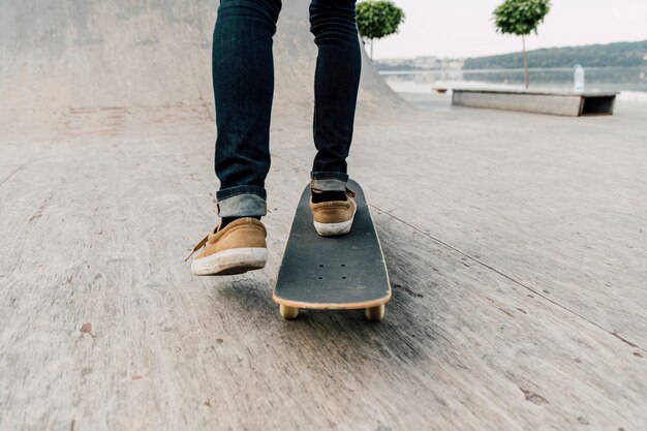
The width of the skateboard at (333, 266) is 23.3cm.
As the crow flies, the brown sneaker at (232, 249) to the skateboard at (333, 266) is 21.3cm.
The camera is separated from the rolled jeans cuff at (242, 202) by 116.2cm.
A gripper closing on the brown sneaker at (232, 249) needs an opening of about 10.3cm.
